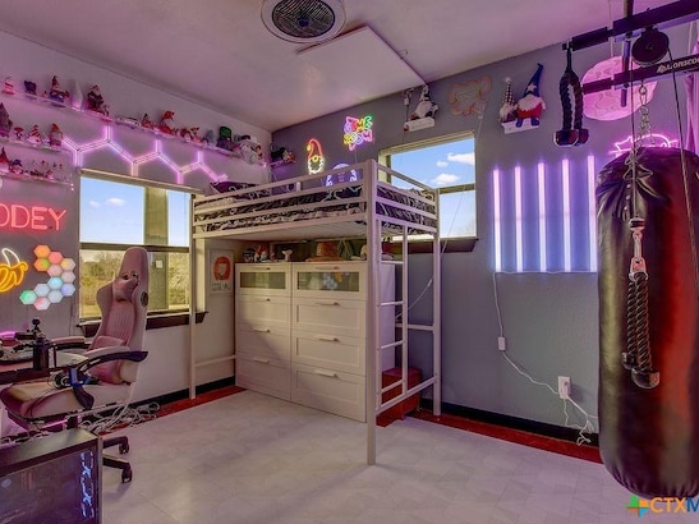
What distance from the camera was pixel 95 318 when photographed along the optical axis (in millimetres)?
3024

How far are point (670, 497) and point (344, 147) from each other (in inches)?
133

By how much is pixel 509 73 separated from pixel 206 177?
2.71 metres

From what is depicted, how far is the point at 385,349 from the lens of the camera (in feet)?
11.0

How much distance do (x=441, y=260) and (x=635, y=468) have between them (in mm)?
2196

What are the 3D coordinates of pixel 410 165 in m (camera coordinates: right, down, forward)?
(0.54, -0.86, 3.60)

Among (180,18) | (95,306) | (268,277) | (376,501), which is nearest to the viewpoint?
(376,501)

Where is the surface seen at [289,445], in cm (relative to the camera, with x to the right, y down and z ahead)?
(-40, 120, 262)

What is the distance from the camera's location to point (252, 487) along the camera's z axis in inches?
83.0

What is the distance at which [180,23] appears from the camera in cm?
250

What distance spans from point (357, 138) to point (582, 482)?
3028 millimetres

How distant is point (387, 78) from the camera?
3.20 m

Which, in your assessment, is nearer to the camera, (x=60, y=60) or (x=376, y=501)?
(x=376, y=501)

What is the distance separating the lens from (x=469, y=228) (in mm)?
3270

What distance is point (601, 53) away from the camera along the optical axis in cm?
270

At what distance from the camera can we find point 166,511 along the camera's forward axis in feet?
6.17

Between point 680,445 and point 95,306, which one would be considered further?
point 95,306

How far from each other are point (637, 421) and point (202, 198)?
3.34 m

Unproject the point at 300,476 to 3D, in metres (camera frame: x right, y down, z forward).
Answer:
(-0.27, 1.19, 2.24)

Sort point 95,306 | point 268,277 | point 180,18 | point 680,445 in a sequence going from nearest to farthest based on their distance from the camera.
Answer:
point 680,445
point 180,18
point 95,306
point 268,277

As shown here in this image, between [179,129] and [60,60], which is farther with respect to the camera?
[179,129]

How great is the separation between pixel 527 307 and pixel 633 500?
123 cm

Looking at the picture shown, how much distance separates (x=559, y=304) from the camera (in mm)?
2815
